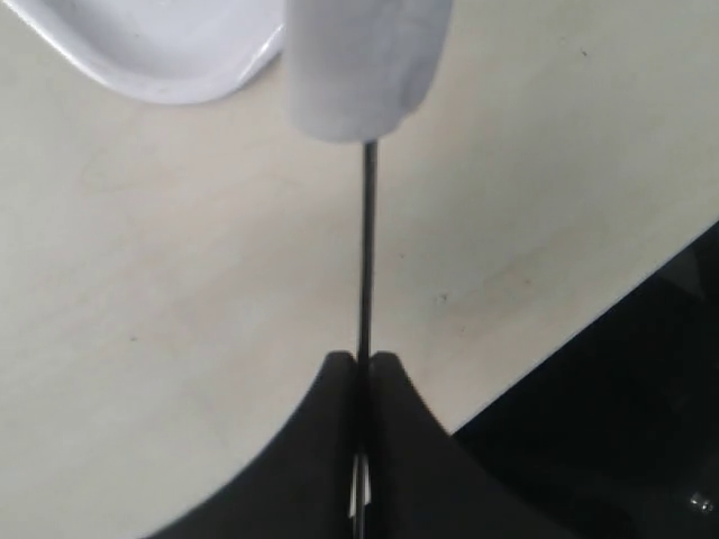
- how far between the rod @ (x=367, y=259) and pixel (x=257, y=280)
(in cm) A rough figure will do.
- 4 centimeters.
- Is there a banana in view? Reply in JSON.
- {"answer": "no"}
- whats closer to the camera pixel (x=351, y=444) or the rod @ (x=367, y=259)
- Pixel (x=351, y=444).
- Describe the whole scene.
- A pale, slightly marked surface fills most of the view, with a very dark area beyond its edge at the lower right. A thin dark rod runs vertically down the middle, from a blurry white object at the top to dark gripper fingers at the bottom. Part of a white, shallow dish-like object with a raised rim is visible at the upper left.
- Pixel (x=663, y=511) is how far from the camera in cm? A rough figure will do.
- 23 centimeters.
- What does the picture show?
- It shows a thin dark rod between a blurry white object and dark gripper fingers, above a pale surface with part of a white dish-like object on it.
